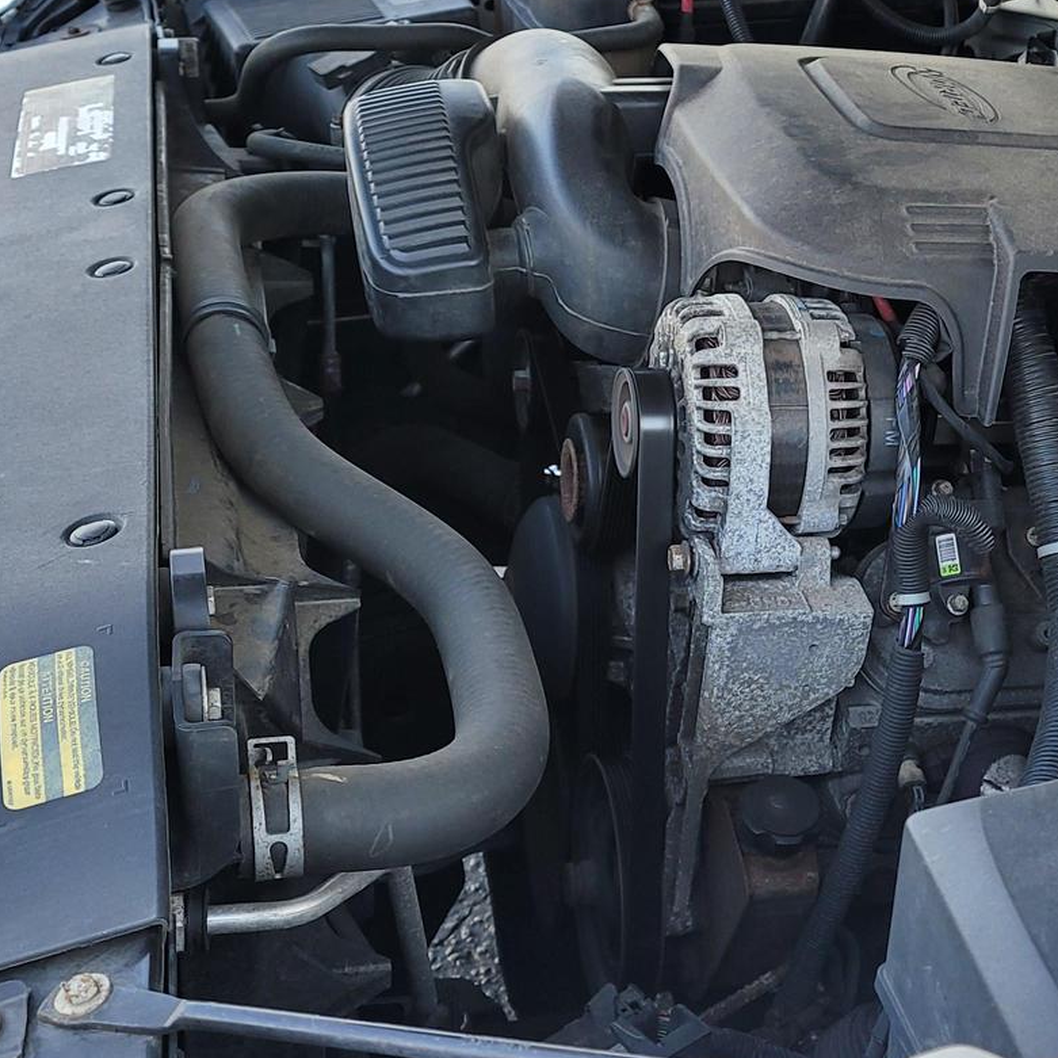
will need to grip the rubber hose @ <366, 535>, how wide is it
(in meters) Tell me briefly.
Answer:
roughly 0.053 meters
Pick the nearer of the metal bracket @ <450, 1047> and the rubber hose @ <366, 535>. Tell me briefly.
Answer:
The metal bracket, by the look of it.
How far do you reckon the rubber hose @ <366, 535> is from the metal bracket @ <450, 1047>, in meters? Tell me briefly.
Answer:
approx 0.436 meters
